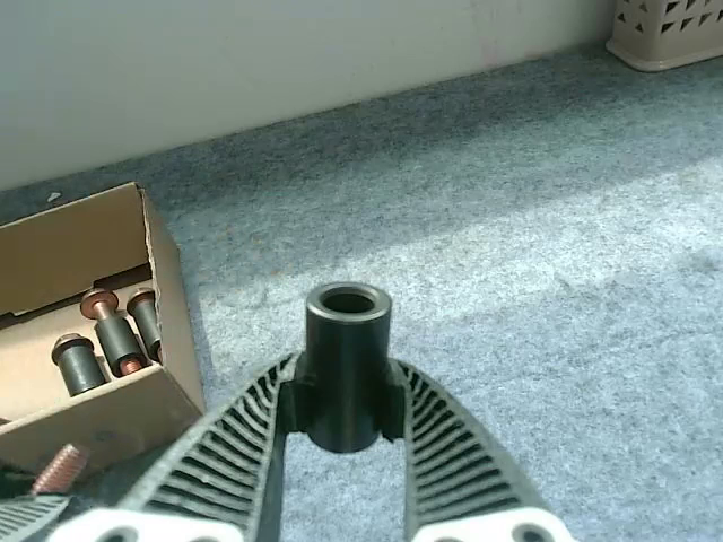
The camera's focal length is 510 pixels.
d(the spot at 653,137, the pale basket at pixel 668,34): 10.8 cm
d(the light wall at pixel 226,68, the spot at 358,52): 10.9 cm
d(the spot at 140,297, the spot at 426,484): 25.0 cm
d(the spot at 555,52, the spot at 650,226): 24.1 cm
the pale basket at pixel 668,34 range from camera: 40.2 cm
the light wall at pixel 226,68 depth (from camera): 41.4 cm
